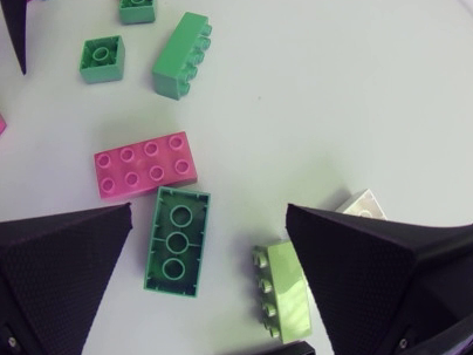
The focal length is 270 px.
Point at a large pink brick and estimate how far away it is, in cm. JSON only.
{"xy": [145, 165], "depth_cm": 16.1}
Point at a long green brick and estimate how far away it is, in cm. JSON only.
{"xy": [281, 278], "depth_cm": 13.1}
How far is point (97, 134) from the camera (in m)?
0.187
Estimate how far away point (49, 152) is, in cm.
17.9
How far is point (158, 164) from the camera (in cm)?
16.3
